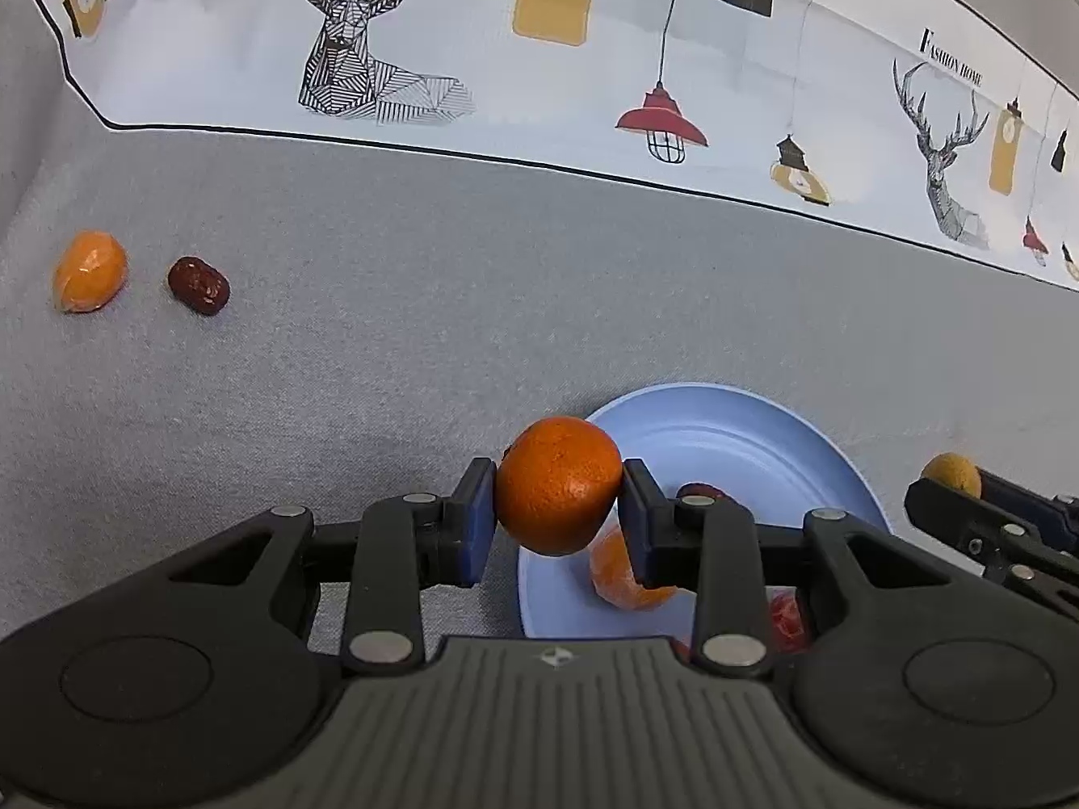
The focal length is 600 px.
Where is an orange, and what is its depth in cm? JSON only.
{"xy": [559, 478], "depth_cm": 13.4}
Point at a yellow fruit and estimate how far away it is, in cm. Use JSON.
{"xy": [92, 266], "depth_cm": 21.5}
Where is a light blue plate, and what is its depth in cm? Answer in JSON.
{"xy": [729, 438], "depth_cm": 29.6}
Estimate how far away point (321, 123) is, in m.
0.36
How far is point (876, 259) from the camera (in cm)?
47.8
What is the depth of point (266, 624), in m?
0.06
